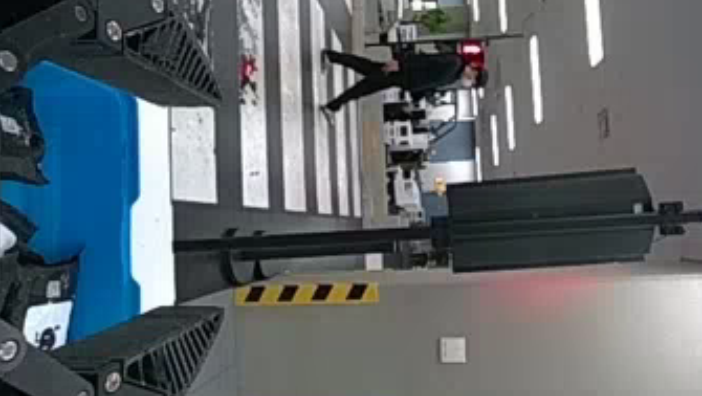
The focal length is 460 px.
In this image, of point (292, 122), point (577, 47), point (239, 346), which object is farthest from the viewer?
point (577, 47)

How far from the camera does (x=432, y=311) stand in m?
2.327

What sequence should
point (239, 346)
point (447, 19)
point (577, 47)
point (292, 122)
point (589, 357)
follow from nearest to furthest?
point (589, 357) → point (239, 346) → point (292, 122) → point (577, 47) → point (447, 19)

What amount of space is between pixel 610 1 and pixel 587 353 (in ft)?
10.182

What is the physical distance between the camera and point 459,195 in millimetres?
1678

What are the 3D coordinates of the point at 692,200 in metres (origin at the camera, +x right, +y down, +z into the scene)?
(2.100, 0.013, 2.659)

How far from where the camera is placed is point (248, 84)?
2.948m

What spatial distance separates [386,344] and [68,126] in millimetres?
2127

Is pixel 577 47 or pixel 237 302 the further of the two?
pixel 577 47

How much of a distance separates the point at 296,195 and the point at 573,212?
256.8cm

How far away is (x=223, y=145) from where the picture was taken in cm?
253.7

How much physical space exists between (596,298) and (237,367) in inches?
75.16

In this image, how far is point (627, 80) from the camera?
3.460 m

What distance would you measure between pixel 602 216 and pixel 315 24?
154.98 inches

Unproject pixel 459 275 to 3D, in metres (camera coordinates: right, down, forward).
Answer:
(0.602, 0.428, 2.475)

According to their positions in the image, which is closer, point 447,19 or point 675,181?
point 675,181

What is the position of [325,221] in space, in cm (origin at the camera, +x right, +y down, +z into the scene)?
(-25.2, 23.9, 471.1)

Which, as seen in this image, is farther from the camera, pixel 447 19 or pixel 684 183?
pixel 447 19

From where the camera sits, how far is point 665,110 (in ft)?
9.749

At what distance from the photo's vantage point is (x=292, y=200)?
3.668 metres

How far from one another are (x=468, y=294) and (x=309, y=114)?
8.418ft

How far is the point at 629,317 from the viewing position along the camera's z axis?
2.141 m

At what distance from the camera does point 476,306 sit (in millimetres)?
2284
